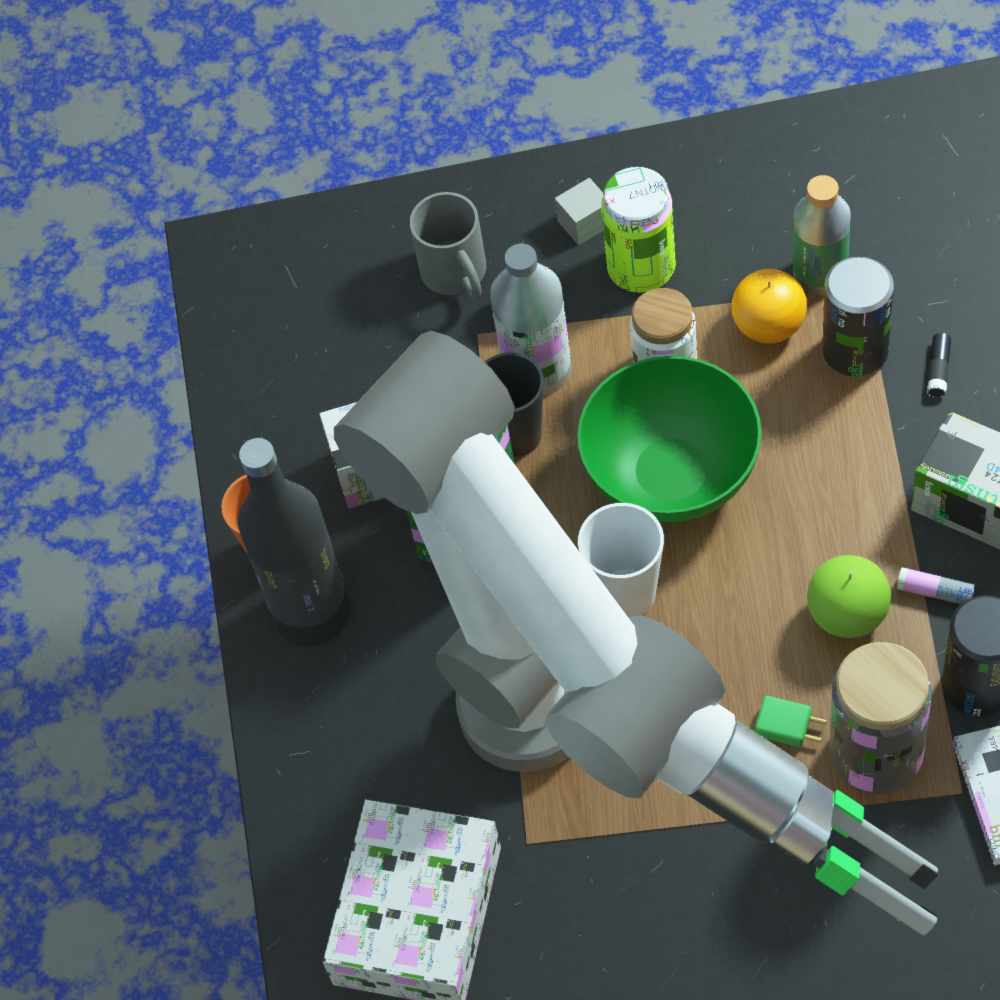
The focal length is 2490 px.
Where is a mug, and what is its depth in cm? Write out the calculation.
Position in the image: (448, 244)
Edges: (439, 193), (457, 294)
Size in pixels = sqrt((457 - 439)^2 + (294 - 193)^2) = 103 px
Physical size ≈ 10.5 cm
Distance = focal length * physical size / size in pixels = 2490 * 10.5 / 103 = 253.8 cm
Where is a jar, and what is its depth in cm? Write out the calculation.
Position in the image: (638, 229)
Edges: (604, 232), (672, 226)
Size in pixels = sqrt((672 - 604)^2 + (232 - 226)^2) = 68 px
Physical size ≈ 6.8 cm
Distance = focal length * physical size / size in pixels = 2490 * 6.8 / 68 = 249.0 cm
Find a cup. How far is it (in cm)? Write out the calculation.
Position in the image: (624, 553)
Edges: (598, 509), (656, 587)
Size in pixels = sqrt((656 - 598)^2 + (587 - 509)^2) = 97 px
Physical size ≈ 9.1 cm
Distance = focal length * physical size / size in pixels = 2490 * 9.1 / 97 = 233.6 cm
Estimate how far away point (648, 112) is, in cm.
360.3
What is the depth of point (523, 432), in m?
2.437
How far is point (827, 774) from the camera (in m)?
2.284
